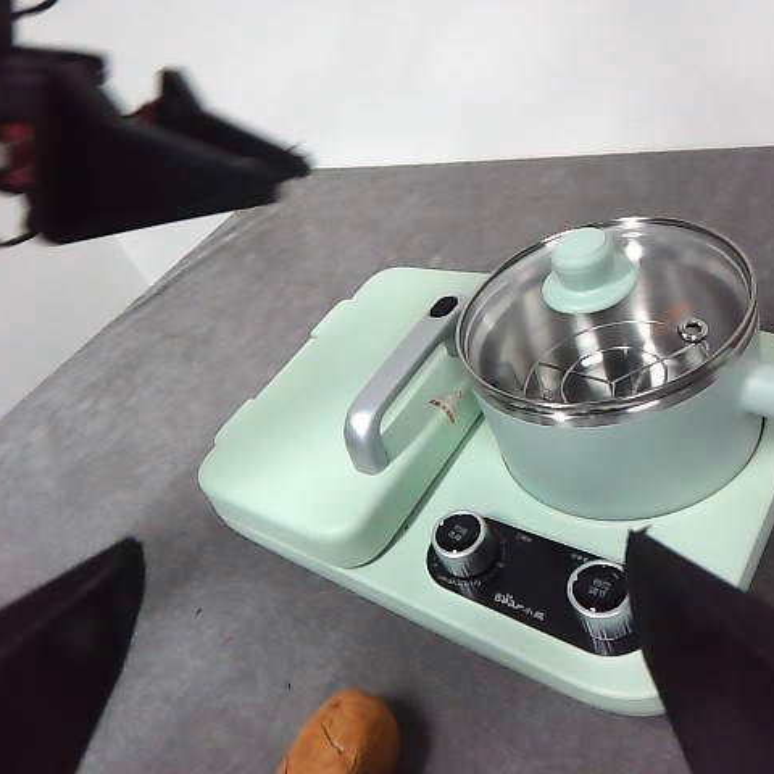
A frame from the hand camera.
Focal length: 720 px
Calculate the distance from the potato located at column 350, row 737 to the lid located at column 608, row 321.
25.6 centimeters.
how big is the lid located at column 608, row 321 lengthwise
15.2 centimeters.
